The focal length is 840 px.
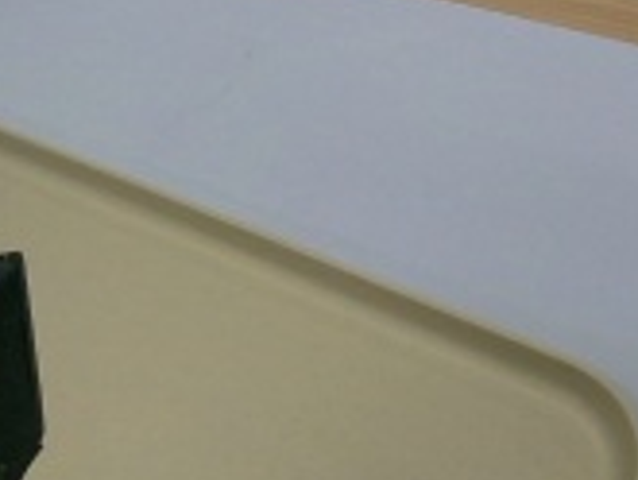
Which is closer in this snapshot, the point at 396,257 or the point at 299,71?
the point at 396,257

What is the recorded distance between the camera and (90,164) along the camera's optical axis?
346mm

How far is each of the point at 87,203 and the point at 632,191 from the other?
218mm

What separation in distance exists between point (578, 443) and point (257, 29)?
0.287 m

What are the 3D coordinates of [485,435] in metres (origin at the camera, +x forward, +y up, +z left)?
(0.248, -0.058, -0.050)

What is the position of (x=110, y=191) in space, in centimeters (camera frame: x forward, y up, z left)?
(34.2, 2.0, 8.3)

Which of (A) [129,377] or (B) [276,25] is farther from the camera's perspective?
(B) [276,25]

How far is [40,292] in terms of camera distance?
30.9 centimetres

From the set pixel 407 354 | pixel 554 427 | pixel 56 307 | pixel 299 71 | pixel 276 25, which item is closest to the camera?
pixel 554 427

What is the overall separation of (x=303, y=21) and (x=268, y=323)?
0.706ft

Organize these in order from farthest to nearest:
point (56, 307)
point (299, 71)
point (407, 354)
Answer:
1. point (299, 71)
2. point (56, 307)
3. point (407, 354)

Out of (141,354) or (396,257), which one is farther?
(396,257)

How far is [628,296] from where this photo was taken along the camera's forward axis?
0.286 metres

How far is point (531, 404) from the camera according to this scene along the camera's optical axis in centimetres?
25.4

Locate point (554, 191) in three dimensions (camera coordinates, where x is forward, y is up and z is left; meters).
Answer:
(0.330, 0.019, -0.094)

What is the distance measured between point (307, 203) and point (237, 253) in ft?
0.133

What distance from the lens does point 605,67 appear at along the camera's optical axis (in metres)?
0.395

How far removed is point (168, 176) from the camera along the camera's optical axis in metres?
0.357

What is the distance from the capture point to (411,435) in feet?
0.821

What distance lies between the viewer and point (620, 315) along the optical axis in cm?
28.0

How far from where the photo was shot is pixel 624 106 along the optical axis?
37.0 centimetres

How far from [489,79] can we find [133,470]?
24.4 cm

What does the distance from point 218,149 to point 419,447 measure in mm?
173
